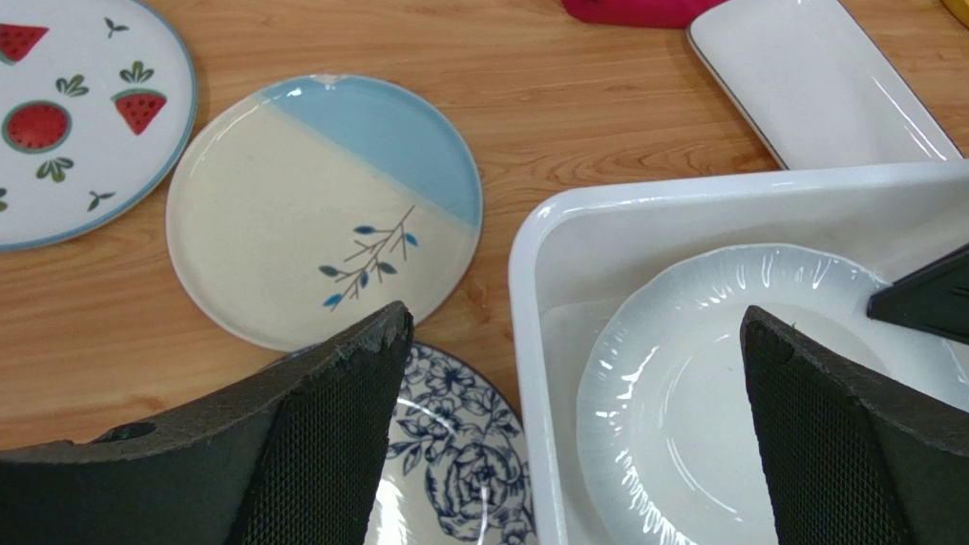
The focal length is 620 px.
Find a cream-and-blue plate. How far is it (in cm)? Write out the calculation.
Pixel: (324, 213)
Edges: (168, 242), (477, 172)
Size in pixels = sqrt((477 - 168)**2 + (242 - 172)**2) = 317 px
Actual size ~ 21.0 cm
Depth = focal length * actual size / size in pixels = 620 * 21.0 / 317 = 41.1 cm
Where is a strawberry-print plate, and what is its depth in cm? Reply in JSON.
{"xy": [73, 57], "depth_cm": 43.7}
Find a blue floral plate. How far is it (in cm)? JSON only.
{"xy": [451, 523], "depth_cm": 38.0}
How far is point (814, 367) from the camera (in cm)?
10.4
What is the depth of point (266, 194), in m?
0.430
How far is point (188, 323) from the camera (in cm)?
40.1
